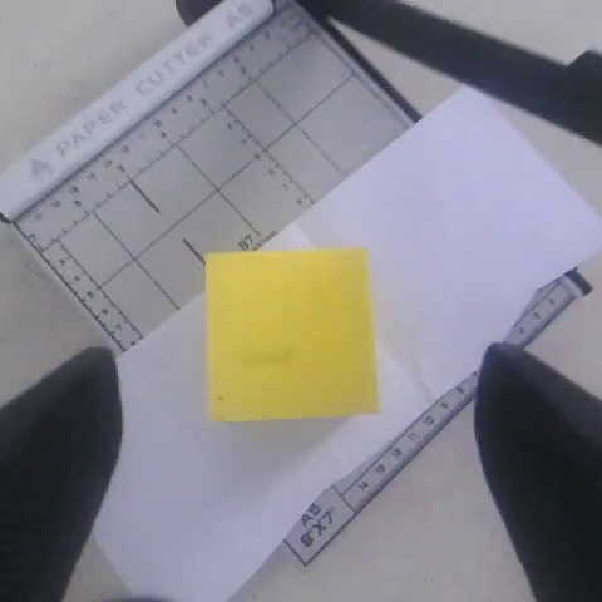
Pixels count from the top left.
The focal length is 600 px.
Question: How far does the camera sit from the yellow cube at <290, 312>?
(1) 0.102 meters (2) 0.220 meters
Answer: (2)

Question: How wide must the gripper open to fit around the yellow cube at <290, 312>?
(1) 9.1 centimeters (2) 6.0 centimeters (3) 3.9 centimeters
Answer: (2)

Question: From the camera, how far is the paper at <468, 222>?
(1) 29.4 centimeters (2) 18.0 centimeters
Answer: (1)

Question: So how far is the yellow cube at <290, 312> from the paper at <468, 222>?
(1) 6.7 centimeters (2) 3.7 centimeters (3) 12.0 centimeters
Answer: (3)

